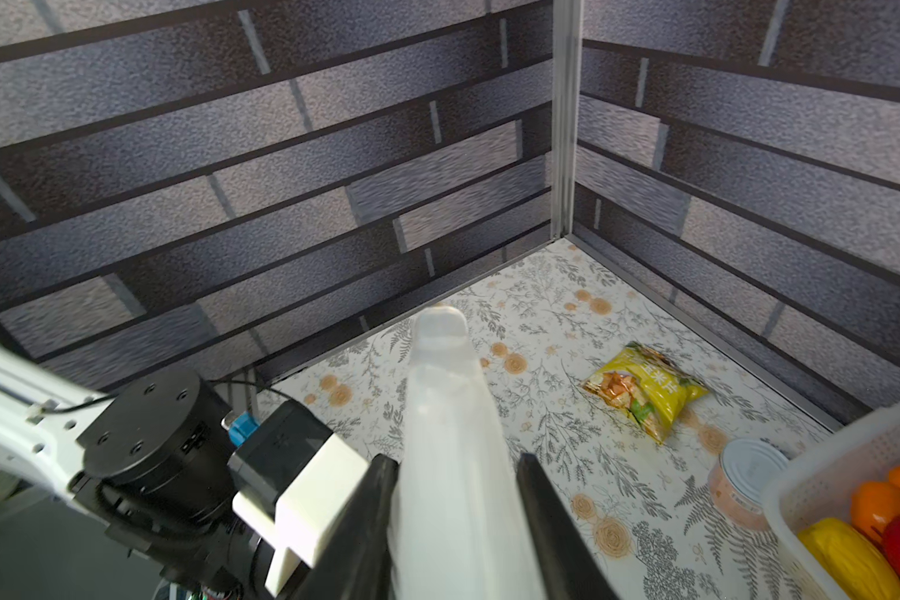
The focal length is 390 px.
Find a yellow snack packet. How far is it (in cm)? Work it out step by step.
Position in the image: (639, 384)
Edges: (627, 412), (667, 359)
Size in pixels = √((667 - 627)² + (412 - 359)²) = 66 px
True size ≈ 10.1 cm
Distance from the camera = focal length × true size / size in pixels = 390 × 10.1 / 66 = 59.7 cm
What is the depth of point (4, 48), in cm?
40.8
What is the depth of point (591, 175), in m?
0.814
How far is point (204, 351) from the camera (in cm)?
67.5
